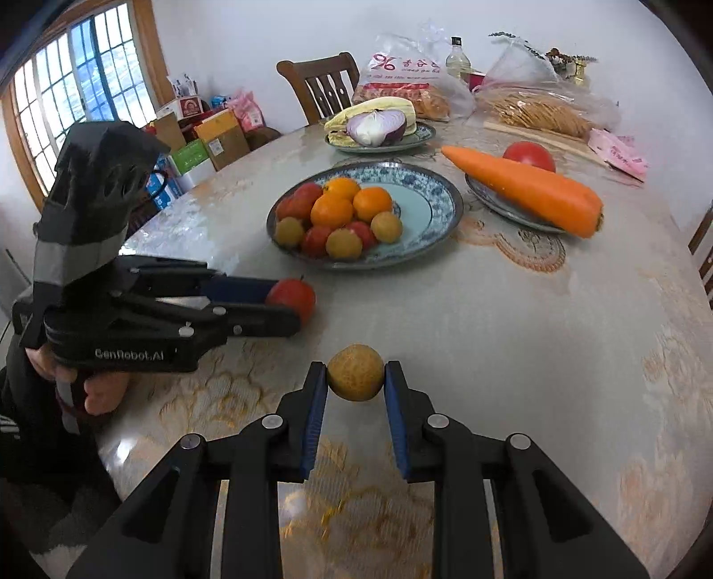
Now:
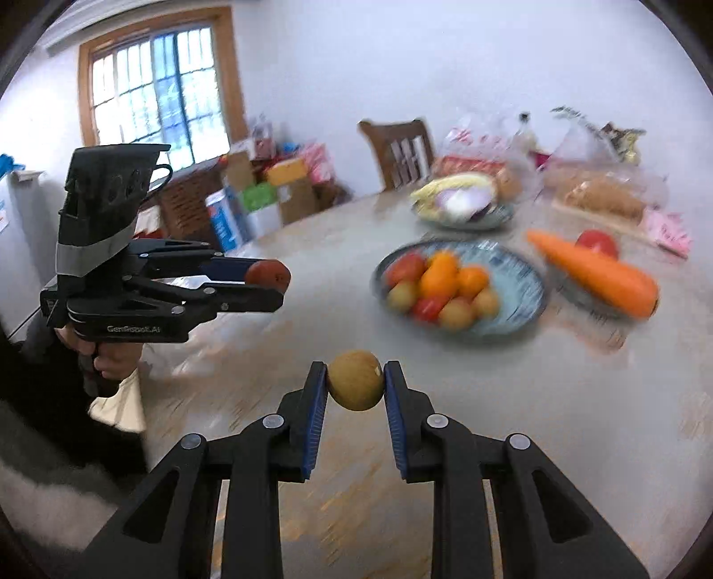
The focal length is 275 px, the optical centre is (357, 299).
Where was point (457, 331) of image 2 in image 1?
[351, 257]
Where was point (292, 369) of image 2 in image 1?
hidden
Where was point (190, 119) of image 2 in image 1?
[114, 96]
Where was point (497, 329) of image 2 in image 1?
[399, 251]
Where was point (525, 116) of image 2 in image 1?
[457, 40]
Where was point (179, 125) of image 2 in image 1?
[104, 105]
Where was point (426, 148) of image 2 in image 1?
[352, 81]
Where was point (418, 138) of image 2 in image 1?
[343, 72]
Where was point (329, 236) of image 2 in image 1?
[241, 181]
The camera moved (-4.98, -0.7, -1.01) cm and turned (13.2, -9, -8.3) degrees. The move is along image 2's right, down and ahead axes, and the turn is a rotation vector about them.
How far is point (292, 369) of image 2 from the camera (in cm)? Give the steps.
Match in image 1: hidden, so can't triangulate
Depth ≈ 20.9 cm
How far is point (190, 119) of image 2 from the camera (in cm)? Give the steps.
Match in image 1: (114, 96)
Lens distortion: too large to triangulate
Depth ≈ 158.2 cm
